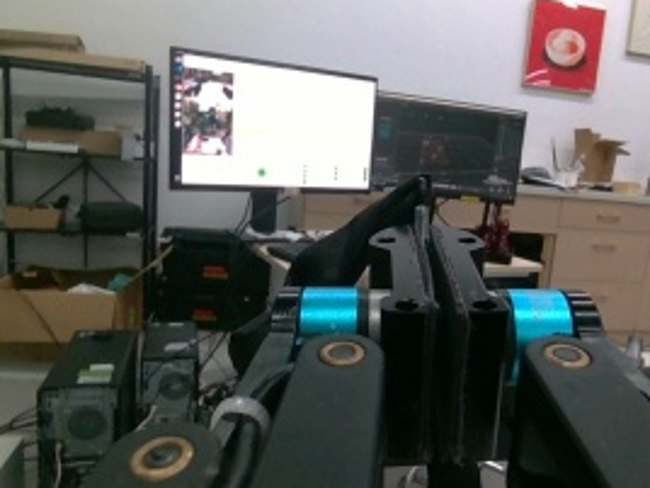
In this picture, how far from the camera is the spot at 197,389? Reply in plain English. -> Roughly 1.48 metres from the viewpoint.
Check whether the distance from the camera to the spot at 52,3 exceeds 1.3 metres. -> Yes.
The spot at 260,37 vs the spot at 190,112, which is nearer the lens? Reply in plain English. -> the spot at 190,112
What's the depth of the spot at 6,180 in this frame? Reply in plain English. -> 2.73 metres from the camera.
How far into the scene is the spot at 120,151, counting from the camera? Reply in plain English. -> Somewhere near 2.56 metres.
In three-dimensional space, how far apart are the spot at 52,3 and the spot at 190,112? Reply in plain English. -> That's roughly 1.76 metres.
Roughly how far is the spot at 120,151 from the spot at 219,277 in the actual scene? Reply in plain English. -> It's about 0.75 metres.
